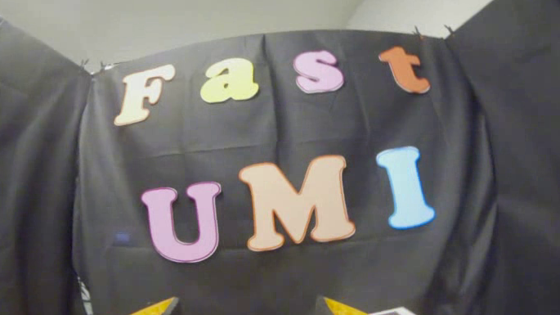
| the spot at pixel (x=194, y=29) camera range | 237.4 cm |
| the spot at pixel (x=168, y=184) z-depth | 95.6 cm |
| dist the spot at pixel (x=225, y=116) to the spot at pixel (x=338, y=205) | 58.5 cm |
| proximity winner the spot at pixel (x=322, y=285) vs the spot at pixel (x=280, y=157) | the spot at pixel (x=322, y=285) |
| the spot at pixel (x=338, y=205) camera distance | 88.3 cm |
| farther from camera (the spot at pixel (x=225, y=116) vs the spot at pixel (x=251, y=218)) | the spot at pixel (x=225, y=116) |
